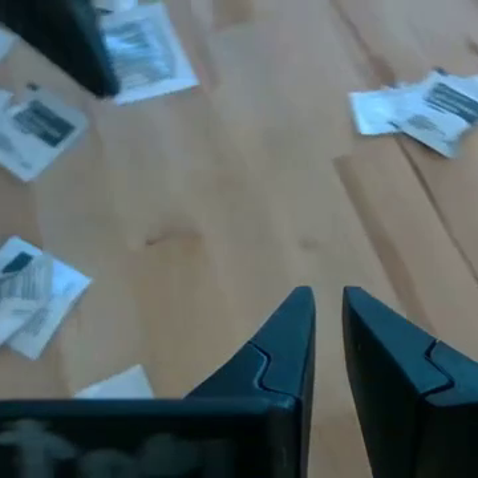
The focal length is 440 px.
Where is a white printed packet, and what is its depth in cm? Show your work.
Position in the image: (33, 133)
Opposite edges: (1, 164), (62, 103)
Size in the image = sqrt((62 - 1)^2 + (164 - 103)^2) = 86 px
True size ≈ 5.5 cm
Depth = focal length * true size / size in the image = 440 * 5.5 / 86 = 28.1 cm
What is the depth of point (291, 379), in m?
0.063
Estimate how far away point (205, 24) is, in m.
0.311
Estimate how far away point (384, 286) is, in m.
0.237
